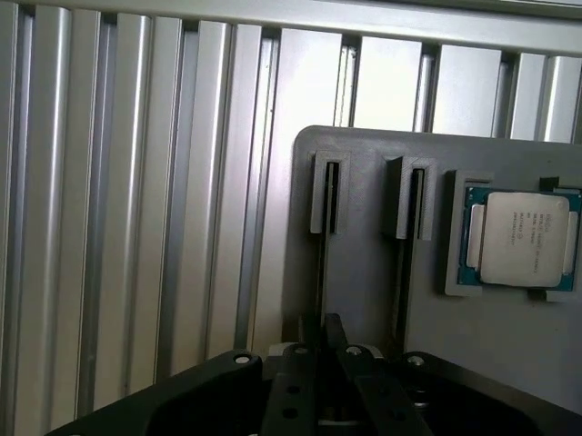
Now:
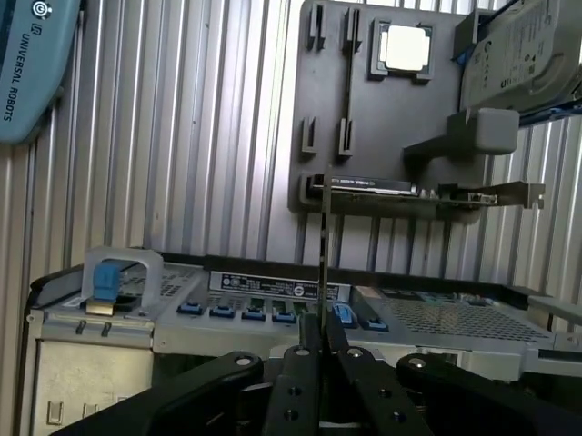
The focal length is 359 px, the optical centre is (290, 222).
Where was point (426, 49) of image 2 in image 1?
[571, 237]
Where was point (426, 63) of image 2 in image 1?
[568, 267]
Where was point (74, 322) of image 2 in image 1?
out of view
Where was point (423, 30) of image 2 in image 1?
[564, 197]
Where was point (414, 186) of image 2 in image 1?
out of view
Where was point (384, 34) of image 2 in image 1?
[476, 207]
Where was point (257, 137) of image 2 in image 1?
hidden
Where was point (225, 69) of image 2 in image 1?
[142, 270]
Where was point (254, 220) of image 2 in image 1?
out of view
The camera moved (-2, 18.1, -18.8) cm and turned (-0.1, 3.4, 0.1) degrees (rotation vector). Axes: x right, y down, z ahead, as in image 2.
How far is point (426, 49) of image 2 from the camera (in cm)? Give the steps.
In image 1: (571, 237)
Lens distortion: small
With the camera's turn undone = (571, 237) rotated by (0.1, -3.4, -0.1) degrees = (538, 235)
Parallax in y = 235 - 49 = 186 px
Pixels from centre = 235 - 222 = 13 px
Depth = (focal length * move down - pixels from centre * move ahead) / parallax = (359 * 18.1 - 13 * (-18.8)) / 186 = (6497.9 - (-244.4)) / 186 = 6742.3 / 186 = 36.2 cm
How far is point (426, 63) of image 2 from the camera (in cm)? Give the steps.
In image 1: (568, 267)
Lens distortion: small
With the camera's turn undone = (568, 267) rotated by (0.1, -3.4, -0.1) degrees = (535, 264)
Parallax in y = 264 - 63 = 201 px
Pixels from centre = 264 - 222 = 42 px
Depth = (focal length * move down - pixels from centre * move ahead) / parallax = (359 * 18.1 - 42 * (-18.8)) / 201 = (6497.9 - (-789.6)) / 201 = 7287.5 / 201 = 36.3 cm
